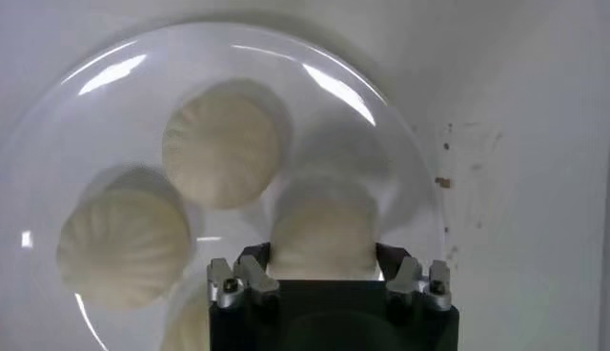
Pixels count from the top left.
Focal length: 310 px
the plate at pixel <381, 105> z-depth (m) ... 0.222
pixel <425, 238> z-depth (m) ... 0.242
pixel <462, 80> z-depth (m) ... 0.251
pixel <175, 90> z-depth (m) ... 0.215
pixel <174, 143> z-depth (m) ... 0.214
